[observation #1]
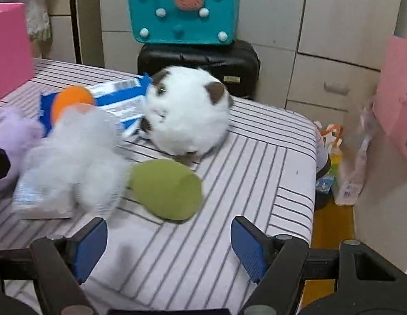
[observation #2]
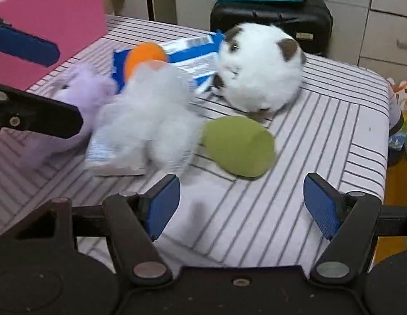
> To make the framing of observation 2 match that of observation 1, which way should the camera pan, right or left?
right
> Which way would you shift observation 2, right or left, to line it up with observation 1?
left
